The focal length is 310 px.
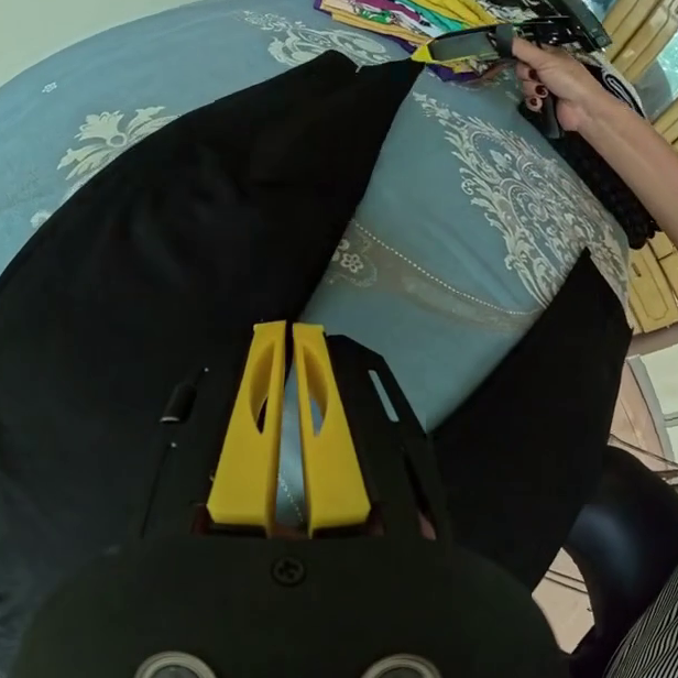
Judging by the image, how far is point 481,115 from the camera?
46.0cm

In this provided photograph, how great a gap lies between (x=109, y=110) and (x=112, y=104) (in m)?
0.015

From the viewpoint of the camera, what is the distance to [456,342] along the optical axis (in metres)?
0.295

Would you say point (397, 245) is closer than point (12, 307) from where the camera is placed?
No

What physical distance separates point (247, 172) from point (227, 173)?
0.063 feet

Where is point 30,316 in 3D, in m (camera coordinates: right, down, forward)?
(-0.243, -0.018, 0.164)

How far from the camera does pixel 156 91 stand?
0.272 meters

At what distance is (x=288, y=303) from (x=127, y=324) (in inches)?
5.05

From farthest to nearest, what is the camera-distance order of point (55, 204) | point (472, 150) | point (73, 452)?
point (472, 150) > point (55, 204) > point (73, 452)

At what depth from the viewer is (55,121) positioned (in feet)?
0.718

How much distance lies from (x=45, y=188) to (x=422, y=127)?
0.488 metres

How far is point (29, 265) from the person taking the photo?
17.3cm

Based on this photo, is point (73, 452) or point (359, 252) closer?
point (73, 452)

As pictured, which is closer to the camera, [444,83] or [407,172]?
[407,172]

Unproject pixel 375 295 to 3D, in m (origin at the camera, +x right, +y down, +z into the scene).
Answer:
(0.034, -0.039, 0.281)

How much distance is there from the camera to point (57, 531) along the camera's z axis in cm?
14.0

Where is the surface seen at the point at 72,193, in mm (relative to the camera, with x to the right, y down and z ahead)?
(-262, -150, 213)

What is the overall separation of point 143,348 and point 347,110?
361mm

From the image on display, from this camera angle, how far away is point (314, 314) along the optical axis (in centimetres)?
25.8

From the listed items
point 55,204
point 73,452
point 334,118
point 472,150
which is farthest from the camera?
point 472,150

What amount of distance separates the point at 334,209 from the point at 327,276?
72 millimetres

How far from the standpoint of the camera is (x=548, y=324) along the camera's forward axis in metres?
0.338

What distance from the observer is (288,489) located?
8.38 inches
